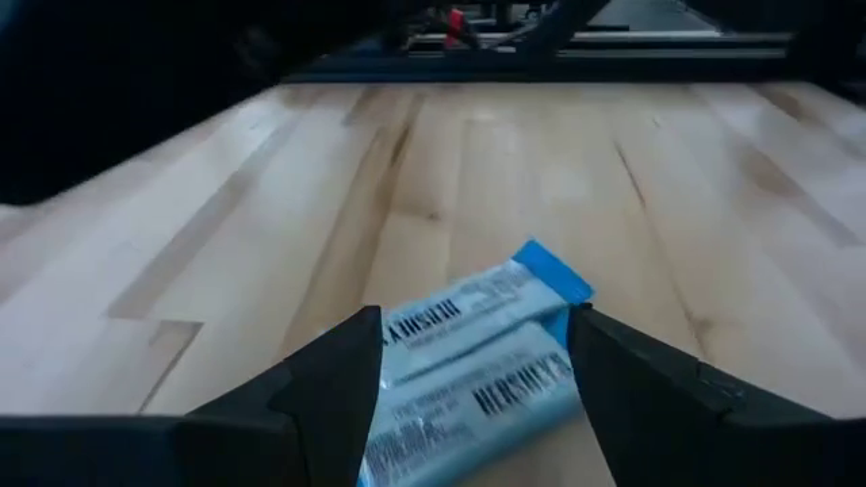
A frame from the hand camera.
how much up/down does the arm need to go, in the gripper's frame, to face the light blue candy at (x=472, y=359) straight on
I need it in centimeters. Down by 2.7 cm.
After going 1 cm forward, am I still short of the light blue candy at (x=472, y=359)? Yes.
